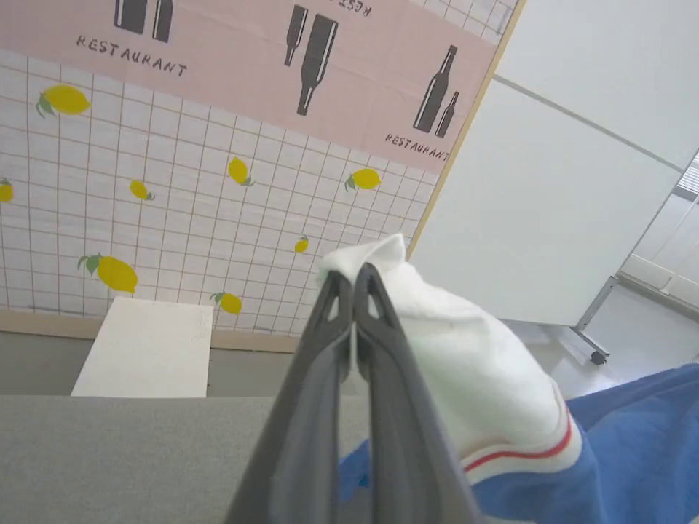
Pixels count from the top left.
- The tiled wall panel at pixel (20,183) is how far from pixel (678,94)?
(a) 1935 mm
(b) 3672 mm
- a
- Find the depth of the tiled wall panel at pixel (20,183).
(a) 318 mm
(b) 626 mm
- b
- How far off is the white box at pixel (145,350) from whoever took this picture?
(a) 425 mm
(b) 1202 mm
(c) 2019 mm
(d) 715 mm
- d
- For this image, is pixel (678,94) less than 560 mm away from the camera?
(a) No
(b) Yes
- a
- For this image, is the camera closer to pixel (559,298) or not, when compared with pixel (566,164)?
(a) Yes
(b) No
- b
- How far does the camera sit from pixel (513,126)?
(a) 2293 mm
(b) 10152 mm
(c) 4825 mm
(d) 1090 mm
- d
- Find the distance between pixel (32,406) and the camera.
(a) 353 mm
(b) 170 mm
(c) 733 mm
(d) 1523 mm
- a
